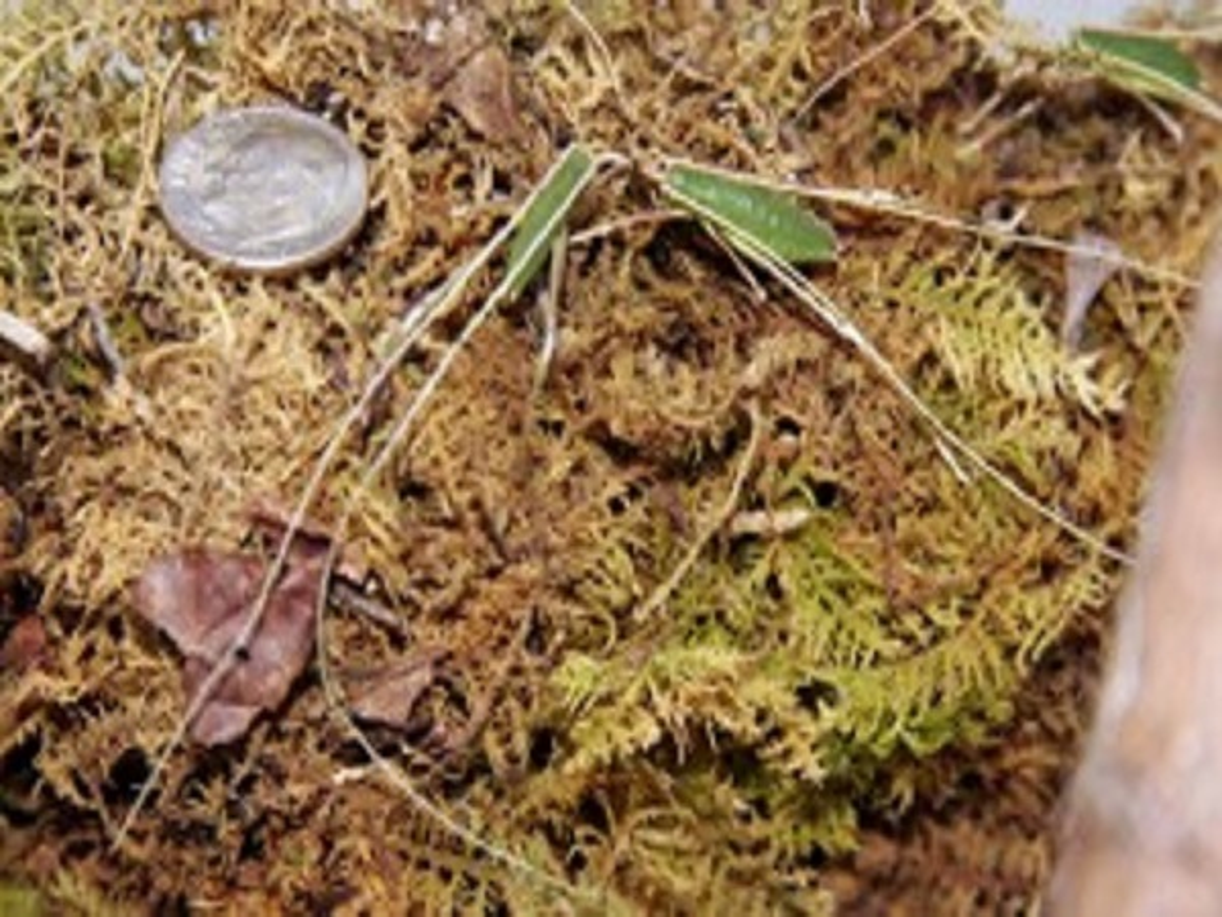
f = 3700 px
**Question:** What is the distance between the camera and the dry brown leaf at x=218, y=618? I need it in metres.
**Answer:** 0.312

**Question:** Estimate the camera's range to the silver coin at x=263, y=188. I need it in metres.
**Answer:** 0.318

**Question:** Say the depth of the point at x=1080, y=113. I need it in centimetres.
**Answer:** 33.3

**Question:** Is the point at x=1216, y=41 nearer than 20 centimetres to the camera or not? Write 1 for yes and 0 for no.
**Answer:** 0

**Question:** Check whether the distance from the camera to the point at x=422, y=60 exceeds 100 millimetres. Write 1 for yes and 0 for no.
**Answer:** 1

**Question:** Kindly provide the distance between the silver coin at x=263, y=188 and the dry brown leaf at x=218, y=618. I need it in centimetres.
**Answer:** 3.7

